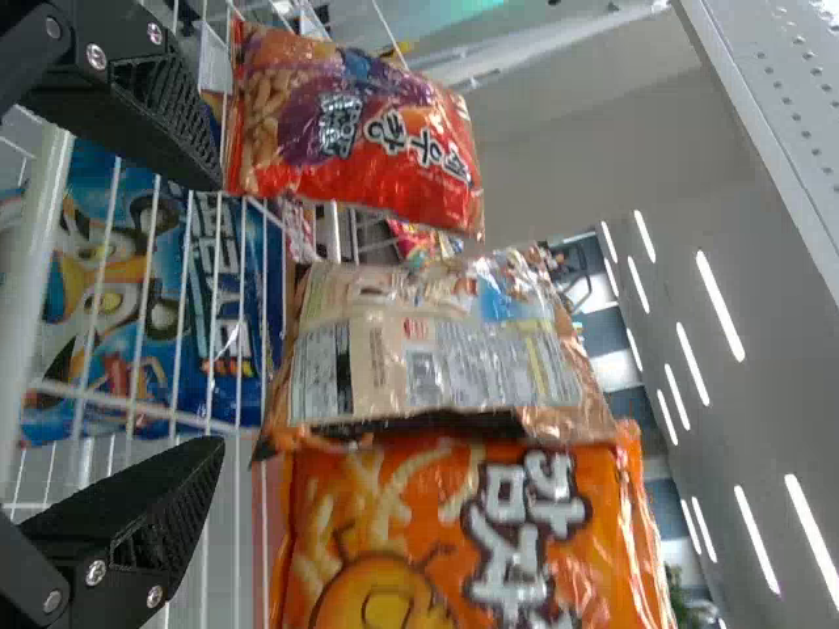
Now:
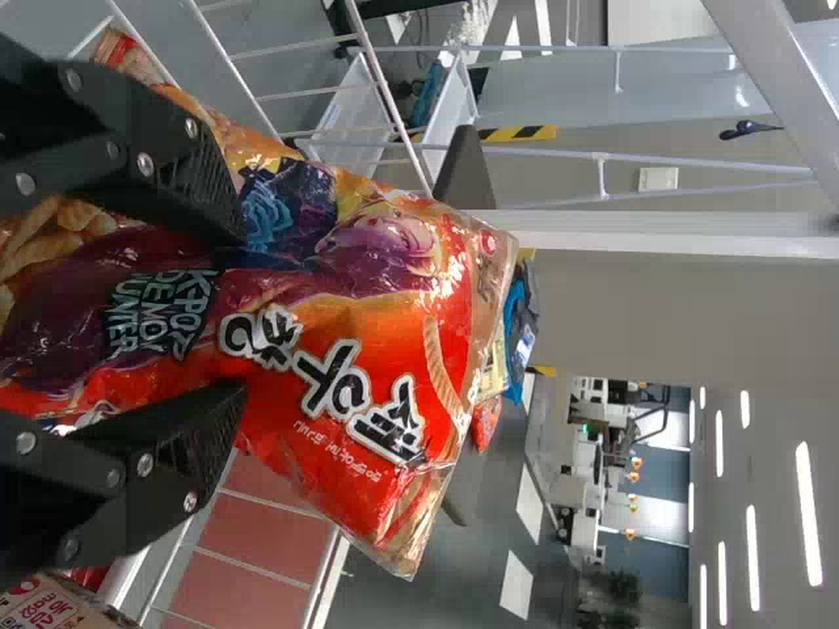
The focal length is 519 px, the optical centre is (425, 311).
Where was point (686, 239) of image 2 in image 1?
[547, 39]
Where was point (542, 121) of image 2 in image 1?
[396, 40]
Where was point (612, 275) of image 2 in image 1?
[504, 152]
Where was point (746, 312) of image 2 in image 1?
[616, 145]
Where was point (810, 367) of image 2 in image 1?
[677, 173]
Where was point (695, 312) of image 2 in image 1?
[578, 159]
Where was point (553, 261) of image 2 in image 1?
hidden
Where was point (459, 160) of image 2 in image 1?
hidden
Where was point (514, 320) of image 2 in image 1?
hidden
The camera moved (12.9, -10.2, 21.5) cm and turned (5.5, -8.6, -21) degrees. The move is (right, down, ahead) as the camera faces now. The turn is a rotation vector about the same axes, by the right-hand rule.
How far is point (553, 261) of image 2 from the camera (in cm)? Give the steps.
Match in image 1: hidden, so can't triangulate
Depth by eye ≈ 169.5 cm
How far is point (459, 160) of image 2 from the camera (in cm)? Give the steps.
Match in image 1: hidden, so can't triangulate
Depth by eye ≈ 115.6 cm
